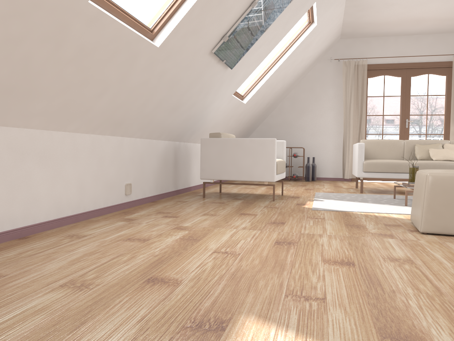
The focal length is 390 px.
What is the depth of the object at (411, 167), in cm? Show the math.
Endpoints: (409, 157), (414, 183)
Physical size ≈ 27.6 cm
Size in pixels = √((414 - 409)² + (183 - 157)²) = 26 px
Depth = focal length · physical size / size in pixels = 390 · 27.6 / 26 = 414.0 cm
